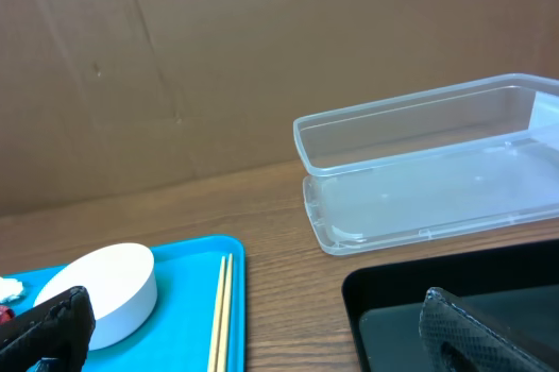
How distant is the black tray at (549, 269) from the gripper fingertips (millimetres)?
310mm
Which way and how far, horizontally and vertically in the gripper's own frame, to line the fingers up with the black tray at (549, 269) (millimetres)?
243mm right; 114mm down
